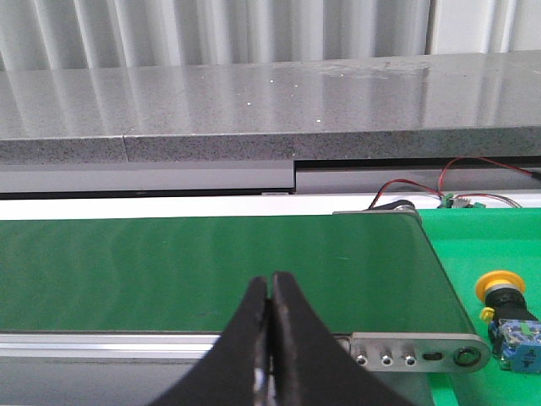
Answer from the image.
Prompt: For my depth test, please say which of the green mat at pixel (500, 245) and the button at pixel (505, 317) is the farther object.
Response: The farther one is the green mat.

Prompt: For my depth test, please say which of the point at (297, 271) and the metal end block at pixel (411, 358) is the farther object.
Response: The farther one is the point at (297, 271).

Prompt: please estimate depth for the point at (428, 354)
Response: I'd say 25.1 cm.

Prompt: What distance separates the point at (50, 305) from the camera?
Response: The camera is 29.5 cm from the point at (50, 305).

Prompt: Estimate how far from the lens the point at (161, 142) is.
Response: 55.1 cm or so.

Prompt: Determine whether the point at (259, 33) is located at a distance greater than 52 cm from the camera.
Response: yes

